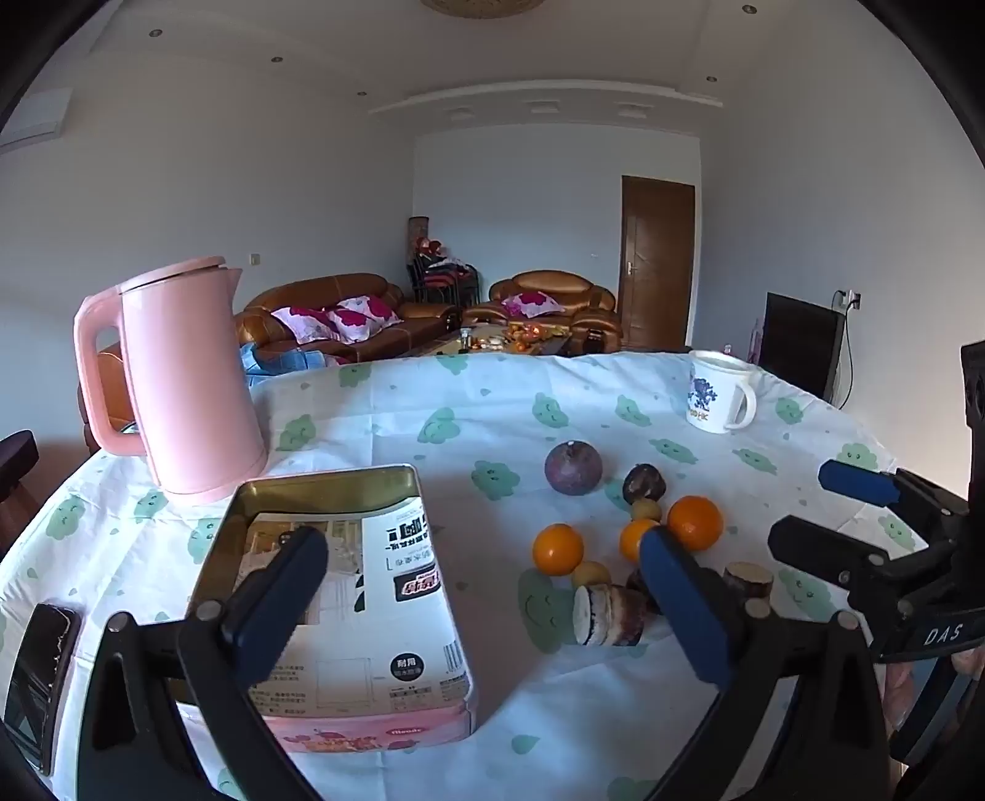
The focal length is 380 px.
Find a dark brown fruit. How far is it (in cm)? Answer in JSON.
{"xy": [572, 468], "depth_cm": 31.3}
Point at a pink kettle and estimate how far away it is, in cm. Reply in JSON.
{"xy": [200, 440], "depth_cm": 28.5}
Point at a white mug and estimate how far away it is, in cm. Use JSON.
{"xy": [719, 385], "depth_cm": 42.1}
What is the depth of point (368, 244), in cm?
362.3
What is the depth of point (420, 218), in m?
4.267
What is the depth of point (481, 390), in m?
0.495
